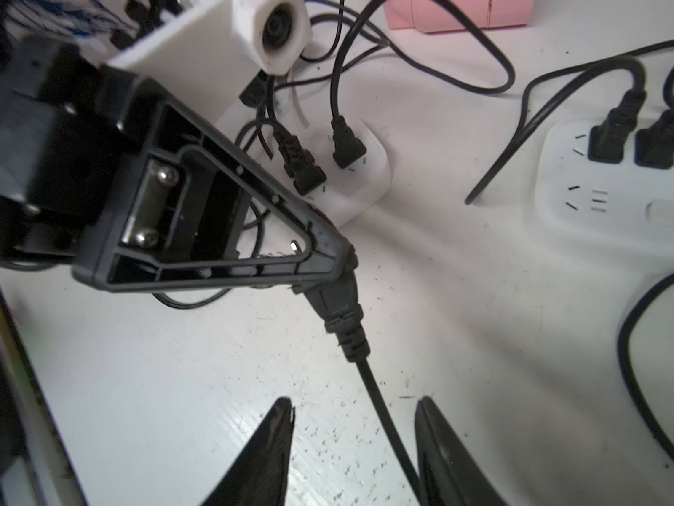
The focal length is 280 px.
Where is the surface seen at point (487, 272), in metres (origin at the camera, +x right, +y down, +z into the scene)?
(0.112, 0.013, 0.204)

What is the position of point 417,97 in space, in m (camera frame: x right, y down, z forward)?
(0.086, -0.153, 0.294)

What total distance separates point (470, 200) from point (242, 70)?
179 millimetres

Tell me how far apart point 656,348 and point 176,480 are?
331 millimetres

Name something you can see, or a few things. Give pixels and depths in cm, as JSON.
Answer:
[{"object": "power strip", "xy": [651, 211], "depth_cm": 15.8}, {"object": "plug", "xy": [338, 306], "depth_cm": 10.8}, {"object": "table", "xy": [477, 306], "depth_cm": 19.7}]

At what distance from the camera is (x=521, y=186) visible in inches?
8.69

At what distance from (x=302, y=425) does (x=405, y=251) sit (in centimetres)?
14.4

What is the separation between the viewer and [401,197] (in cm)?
25.3

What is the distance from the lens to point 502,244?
0.207 metres

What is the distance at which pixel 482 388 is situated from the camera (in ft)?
0.584

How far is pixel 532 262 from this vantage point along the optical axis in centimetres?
19.6

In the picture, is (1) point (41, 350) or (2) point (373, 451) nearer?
(2) point (373, 451)

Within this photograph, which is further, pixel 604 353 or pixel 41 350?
pixel 41 350

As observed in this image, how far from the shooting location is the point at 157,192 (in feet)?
0.333

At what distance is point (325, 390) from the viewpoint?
0.688 feet

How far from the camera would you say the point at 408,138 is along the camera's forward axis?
0.277m

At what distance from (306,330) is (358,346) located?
129mm
